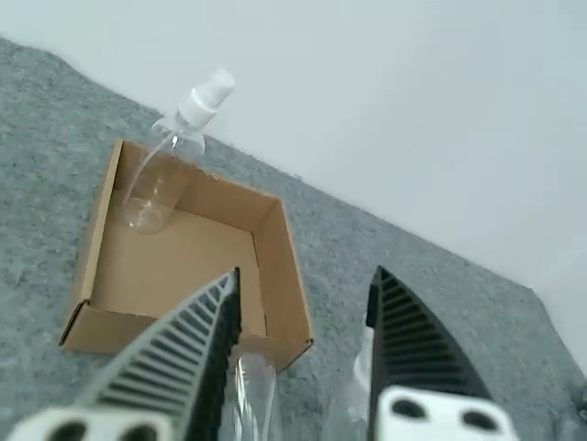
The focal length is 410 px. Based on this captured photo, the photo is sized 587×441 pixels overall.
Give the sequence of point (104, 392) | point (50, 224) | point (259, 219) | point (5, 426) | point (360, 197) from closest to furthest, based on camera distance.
1. point (104, 392)
2. point (5, 426)
3. point (50, 224)
4. point (259, 219)
5. point (360, 197)

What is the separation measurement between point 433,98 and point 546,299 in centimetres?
52.9

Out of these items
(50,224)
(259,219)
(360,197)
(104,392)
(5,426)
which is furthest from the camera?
(360,197)

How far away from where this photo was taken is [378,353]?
0.315 ft

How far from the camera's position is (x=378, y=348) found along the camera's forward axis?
9.7 cm

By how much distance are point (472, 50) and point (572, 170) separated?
0.979 ft

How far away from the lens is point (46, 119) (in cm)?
42.5

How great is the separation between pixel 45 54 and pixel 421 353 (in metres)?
0.563

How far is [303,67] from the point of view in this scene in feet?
1.755

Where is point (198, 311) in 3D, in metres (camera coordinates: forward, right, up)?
(0.104, -0.023, -0.021)

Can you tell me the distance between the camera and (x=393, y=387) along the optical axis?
0.083 m

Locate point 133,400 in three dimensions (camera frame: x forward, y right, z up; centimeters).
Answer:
(8.0, -3.0, -3.3)

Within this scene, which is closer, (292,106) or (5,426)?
(5,426)

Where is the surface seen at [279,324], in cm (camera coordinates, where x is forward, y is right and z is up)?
(39.2, -1.2, -9.3)

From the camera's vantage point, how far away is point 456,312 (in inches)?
24.77

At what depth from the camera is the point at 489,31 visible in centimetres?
52.2

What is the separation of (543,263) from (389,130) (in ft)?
1.566

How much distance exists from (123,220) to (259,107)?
0.261 meters

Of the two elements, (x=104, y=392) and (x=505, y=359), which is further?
(x=505, y=359)

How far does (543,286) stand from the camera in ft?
2.829

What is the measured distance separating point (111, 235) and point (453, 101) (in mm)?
478

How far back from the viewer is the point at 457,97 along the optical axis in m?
0.580

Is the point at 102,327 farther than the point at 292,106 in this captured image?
No
